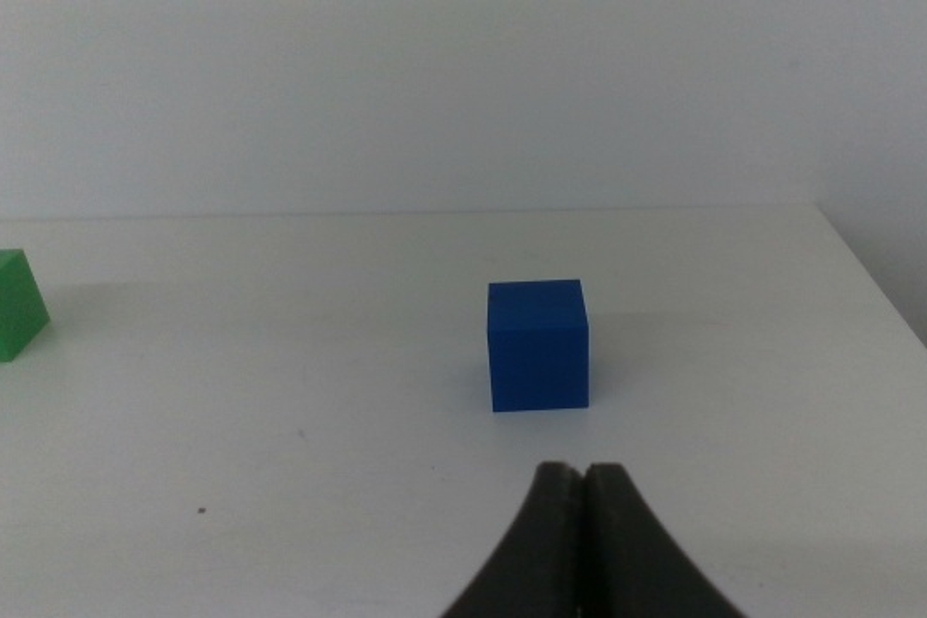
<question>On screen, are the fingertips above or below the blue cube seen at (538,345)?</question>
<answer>Below.</answer>
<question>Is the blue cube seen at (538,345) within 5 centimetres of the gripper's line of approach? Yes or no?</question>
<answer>No.</answer>
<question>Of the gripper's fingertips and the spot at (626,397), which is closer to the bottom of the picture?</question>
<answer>The gripper's fingertips.</answer>
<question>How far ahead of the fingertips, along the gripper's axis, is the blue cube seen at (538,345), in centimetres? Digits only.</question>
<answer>25.4</answer>
